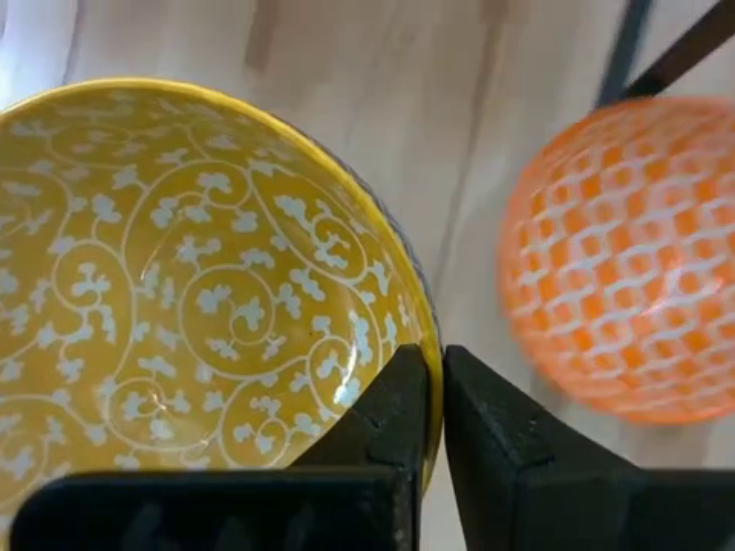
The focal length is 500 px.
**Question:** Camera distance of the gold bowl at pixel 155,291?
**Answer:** Roughly 14.5 centimetres.

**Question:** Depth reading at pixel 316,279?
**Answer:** Roughly 13.9 centimetres.

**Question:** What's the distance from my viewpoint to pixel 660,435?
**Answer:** Roughly 22.9 centimetres.

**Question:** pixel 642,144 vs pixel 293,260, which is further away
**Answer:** Pixel 642,144.

